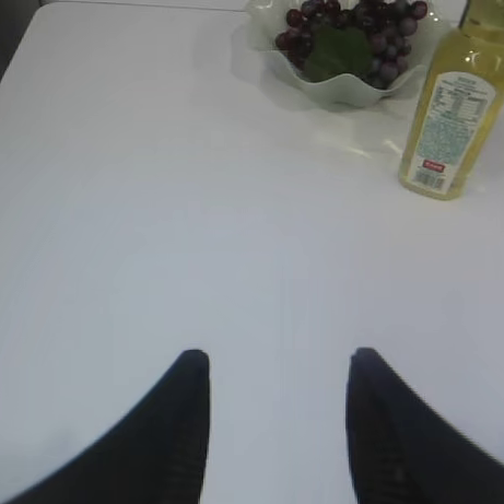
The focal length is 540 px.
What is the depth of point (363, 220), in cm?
46.8
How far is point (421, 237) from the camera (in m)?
0.459
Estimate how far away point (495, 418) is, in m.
0.363
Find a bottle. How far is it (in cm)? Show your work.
Location: (460, 101)
Edges: (425, 81), (502, 105)
Apparent span = sqrt((502 - 425)^2 + (105 - 81)^2) = 81 px
Physical span: about 6.0 cm
Depth = focal length * physical span / apparent span = 540 * 6.0 / 81 = 40.0 cm
